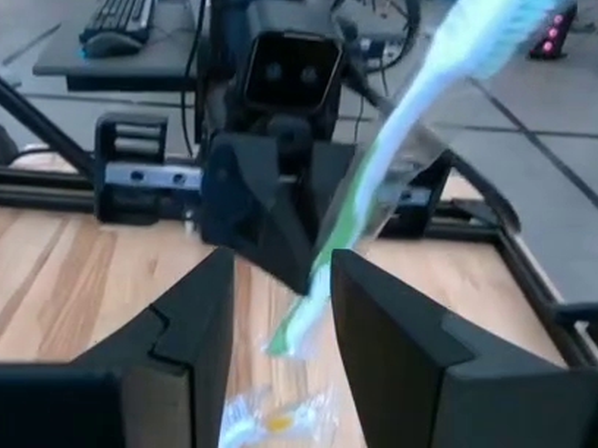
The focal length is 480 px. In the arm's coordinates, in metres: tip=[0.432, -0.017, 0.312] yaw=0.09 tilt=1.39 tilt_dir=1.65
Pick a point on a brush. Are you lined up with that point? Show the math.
Brush: pixel (402, 120)
Spot straight below the gripper: below the picture
Gap right in the picture ≈ 0.027 m
Gap up in the picture ≈ 0.020 m
Picture right, in the arm's axes = (cos(yaw), sin(yaw)) = (cos(0.09), sin(0.09)) = (0.996, 0.090)
Picture up, in the arm's axes = (-sin(yaw), cos(yaw)) = (-0.090, 0.996)
Move = gap right * picture right + gap up * picture up = 0.027 * (0.996, 0.090) + 0.020 * (-0.090, 0.996) = (0.025, 0.022) m
Goal = tip + move = (0.432, -0.017) + (0.025, 0.022) = (0.457, 0.005) m
Distance to move = sqrt(0.025^2 + 0.022^2) = 0.033 m
Lined up (within 0.02 m)? 0.033 >= 0.02, so no
